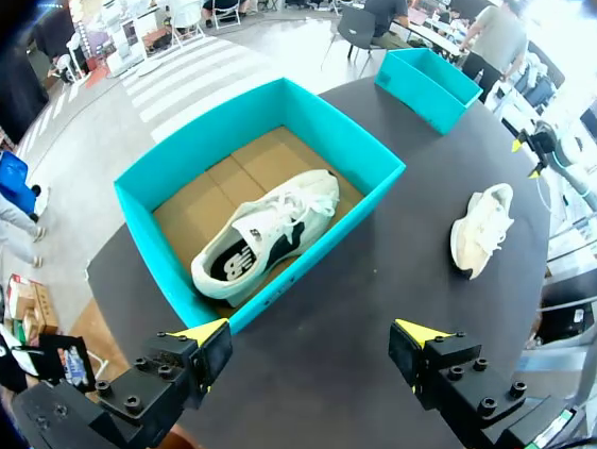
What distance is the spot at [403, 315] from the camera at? Approx. 36.3 cm.
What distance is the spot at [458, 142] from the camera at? Approx. 57.2 cm.
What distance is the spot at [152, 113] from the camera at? Approx. 160.0 cm.
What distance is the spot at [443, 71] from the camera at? Approx. 64.5 cm.
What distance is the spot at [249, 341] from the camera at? Approx. 33.2 cm.
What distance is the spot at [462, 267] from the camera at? Approx. 35.7 cm.
